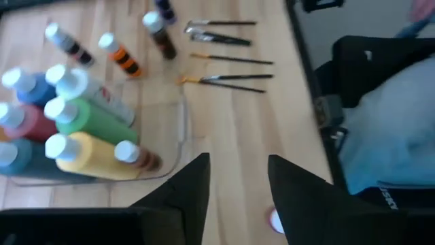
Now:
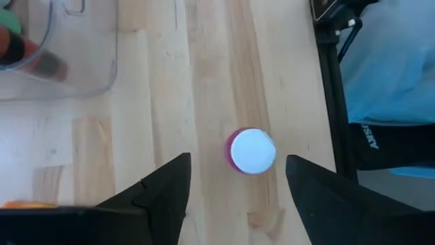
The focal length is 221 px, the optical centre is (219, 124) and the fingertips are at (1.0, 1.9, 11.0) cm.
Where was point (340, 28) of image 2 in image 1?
[334, 135]
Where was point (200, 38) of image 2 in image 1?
[244, 141]
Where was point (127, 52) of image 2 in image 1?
[199, 150]
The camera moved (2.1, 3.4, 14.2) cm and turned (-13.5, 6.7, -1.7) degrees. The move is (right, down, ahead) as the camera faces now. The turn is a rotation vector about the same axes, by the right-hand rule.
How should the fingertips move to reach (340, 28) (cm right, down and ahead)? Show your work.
Same point in image 1: (334, 135)
Lens distortion: small
Without the rotation = (334, 135) rotated by (13.5, -6.7, 1.7) degrees = (305, 86)
Parallax in y = 86 - 28 = 58 px
Pixels from centre = 86 - 124 = -38 px
Depth = (focal length * move down - pixels from centre * move ahead) / parallax = (221 * 3.4 - (-38) * 14.2) / 58 = (751.4 - (-539.6)) / 58 = 1291 / 58 = 22.3 cm
Right of the camera ~ 12.4 cm
Down from the camera ~ -9.8 cm
From the fingertips = (right, down, depth) - fingertips = (12.4, -9.8, 22.3) - (1.0, 1.9, 11.0) = (11.4, -11.7, 11.3) cm
Between the fingers? no
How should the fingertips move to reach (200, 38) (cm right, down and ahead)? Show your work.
Same point in image 1: (244, 141)
Lens distortion: small
Without the rotation = (244, 141) rotated by (13.5, -6.7, 1.7) degrees = (218, 89)
Parallax in y = 89 - 38 = 51 px
Pixels from centre = 89 - 124 = -35 px
Depth = (focal length * move down - pixels from centre * move ahead) / parallax = (221 * 3.4 - (-35) * 14.2) / 51 = (751.4 - (-497)) / 51 = 1248.4 / 51 = 24.5 cm
Right of the camera = (x - centre x) * depth / focal length = (200 - 219) * 24.5 / 221 = -2.1 cm
Down from the camera = (y - centre y) * depth / focal length = (38 - 124) * 24.5 / 221 = -9.5 cm
From the fingertips = (right, down, depth) - fingertips = (-2.1, -9.5, 24.5) - (1.0, 1.9, 11.0) = (-3.1, -11.4, 13.5) cm
Between the fingers? no
